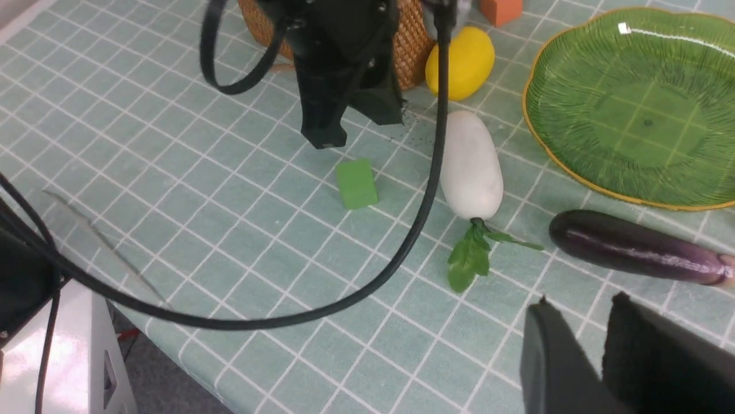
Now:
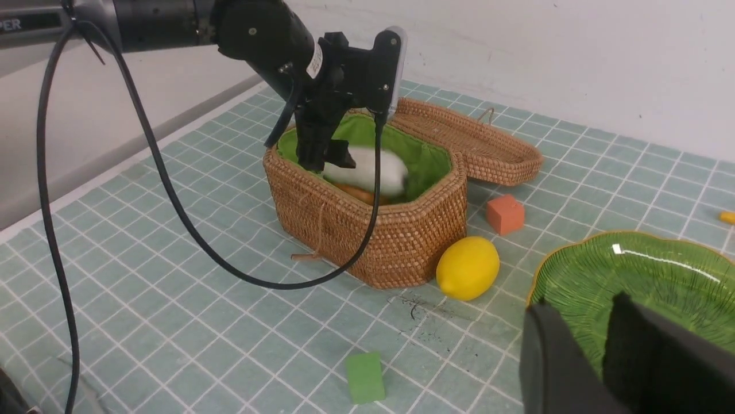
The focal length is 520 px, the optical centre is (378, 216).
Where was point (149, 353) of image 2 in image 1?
[134, 178]
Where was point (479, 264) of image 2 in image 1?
[472, 59]
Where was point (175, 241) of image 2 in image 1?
[141, 62]
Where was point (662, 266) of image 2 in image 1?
[671, 45]
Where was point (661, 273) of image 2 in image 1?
[669, 53]
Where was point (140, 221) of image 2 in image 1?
[100, 44]
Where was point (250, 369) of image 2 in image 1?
[240, 185]
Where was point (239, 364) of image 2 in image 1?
[227, 182]
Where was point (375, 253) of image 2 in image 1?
hidden
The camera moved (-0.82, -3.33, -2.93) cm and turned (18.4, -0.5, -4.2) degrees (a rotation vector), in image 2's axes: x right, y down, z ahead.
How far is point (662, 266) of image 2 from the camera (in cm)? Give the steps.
In image 1: (671, 45)
Lens distortion: small
With the camera's turn undone = (671, 45) rotated by (-18.4, 0.5, 4.2) degrees = (669, 238)
Disparity in y = 238 - 266 = -28 px
Pixels from centre = 238 - 216 = 22 px
Depth = (focal length * move down - pixels from centre * move ahead) / disparity = (520 * (-3.33) - 22 * (-2.93)) / (-28) = (-1731.6 - (-64.46)) / (-28) = -1667.14 / (-28) = 59.5 cm
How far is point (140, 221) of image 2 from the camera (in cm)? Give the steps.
In image 1: (100, 44)
Lens distortion: small
With the camera's turn undone = (100, 44) rotated by (-18.4, 0.5, 4.2) degrees = (128, 199)
Disparity in y = 199 - 221 = -22 px
Pixels from centre = 199 - 216 = -17 px
Depth = (focal length * move down - pixels from centre * move ahead) / disparity = (520 * (-3.33) - (-17) * (-2.93)) / (-22) = (-1731.6 - 49.81) / (-22) = -1781.41 / (-22) = 81.0 cm
